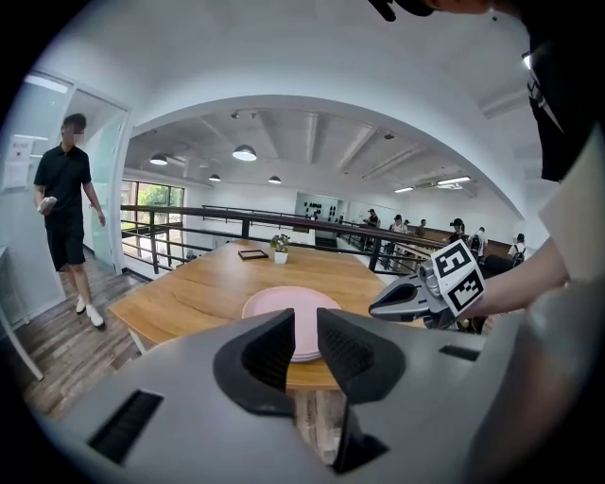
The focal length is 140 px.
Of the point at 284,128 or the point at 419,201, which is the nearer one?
the point at 284,128

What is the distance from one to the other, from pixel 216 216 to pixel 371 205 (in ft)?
21.152

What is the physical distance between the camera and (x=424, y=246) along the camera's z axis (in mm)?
1303

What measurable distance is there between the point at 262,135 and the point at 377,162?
419.8 cm

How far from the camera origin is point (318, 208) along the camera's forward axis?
6.226 meters

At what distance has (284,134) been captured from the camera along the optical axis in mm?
3991

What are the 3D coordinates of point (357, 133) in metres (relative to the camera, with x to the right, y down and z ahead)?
(1.552, -3.099, 3.372)

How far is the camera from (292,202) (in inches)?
243.78

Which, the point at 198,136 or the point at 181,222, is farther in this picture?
the point at 181,222

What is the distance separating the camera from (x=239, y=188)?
234.52 inches

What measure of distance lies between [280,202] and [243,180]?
6.550ft

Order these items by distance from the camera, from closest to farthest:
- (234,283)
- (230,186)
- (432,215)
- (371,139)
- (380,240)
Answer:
(234,283) → (380,240) → (371,139) → (432,215) → (230,186)

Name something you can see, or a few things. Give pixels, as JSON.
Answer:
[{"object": "person", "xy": [67, 203]}]

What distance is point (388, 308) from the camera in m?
0.214

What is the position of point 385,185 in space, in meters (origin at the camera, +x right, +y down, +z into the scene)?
(3.746, -2.566, 5.788)

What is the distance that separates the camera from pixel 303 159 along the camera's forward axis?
5608mm

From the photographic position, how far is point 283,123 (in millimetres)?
3375

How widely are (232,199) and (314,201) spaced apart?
3.806m
